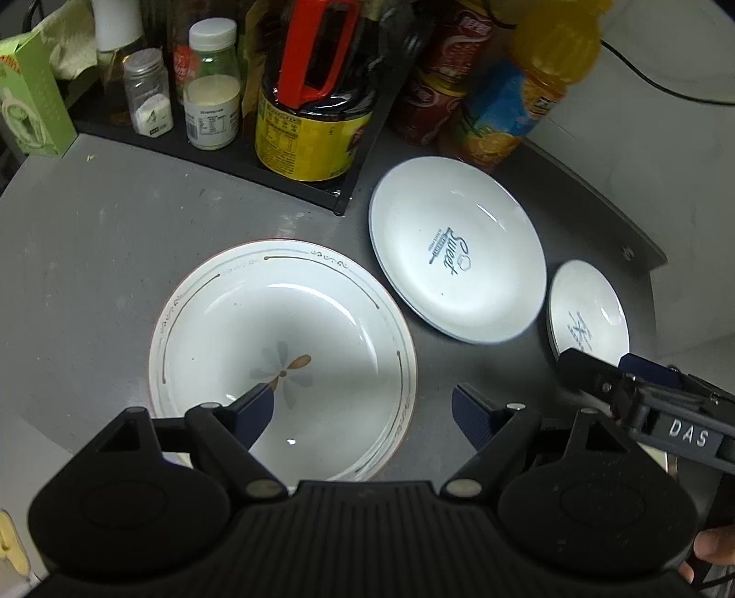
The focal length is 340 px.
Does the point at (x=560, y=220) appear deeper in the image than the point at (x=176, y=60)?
Yep.
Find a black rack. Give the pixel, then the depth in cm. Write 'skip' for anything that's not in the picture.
(x=237, y=163), 27.5 centimeters
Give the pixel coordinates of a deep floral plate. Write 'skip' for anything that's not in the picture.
(x=283, y=336)
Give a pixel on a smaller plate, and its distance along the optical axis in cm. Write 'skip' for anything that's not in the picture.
(x=590, y=313), 37.5 centimeters
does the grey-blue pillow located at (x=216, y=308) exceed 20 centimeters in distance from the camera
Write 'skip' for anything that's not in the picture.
skip
